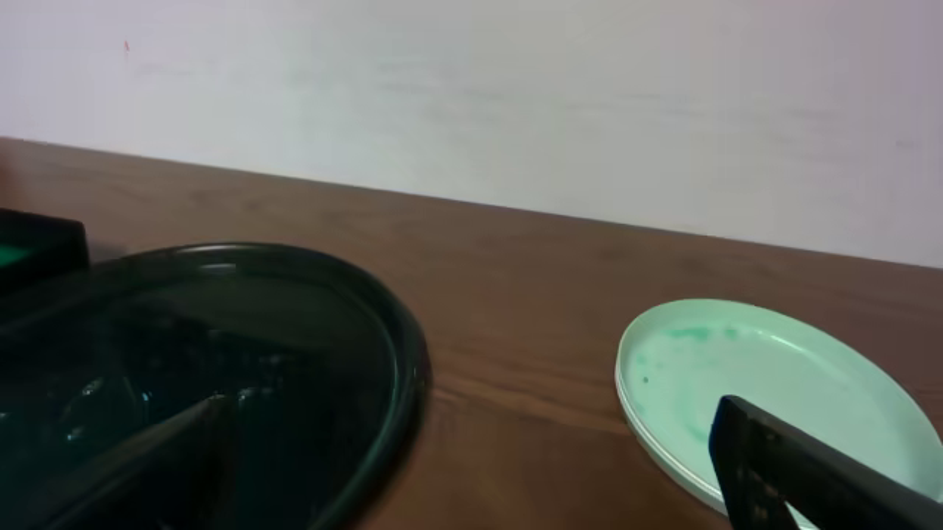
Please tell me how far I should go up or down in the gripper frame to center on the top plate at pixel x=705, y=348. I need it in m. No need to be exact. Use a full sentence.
The TCP, moving up or down in the end effector's frame to center on the top plate at pixel x=705, y=348, needs to go 0.14 m down.
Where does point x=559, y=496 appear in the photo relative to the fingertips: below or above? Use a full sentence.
In the photo, point x=559, y=496 is below the fingertips.
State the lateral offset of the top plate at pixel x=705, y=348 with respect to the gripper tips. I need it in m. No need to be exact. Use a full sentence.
The side-to-side move that centers the gripper on the top plate at pixel x=705, y=348 is 0.18 m right.
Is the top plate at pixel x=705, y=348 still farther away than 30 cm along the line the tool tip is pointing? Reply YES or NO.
NO
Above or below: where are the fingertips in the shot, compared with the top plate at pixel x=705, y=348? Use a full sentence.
The fingertips appear below the top plate at pixel x=705, y=348 in the shot.
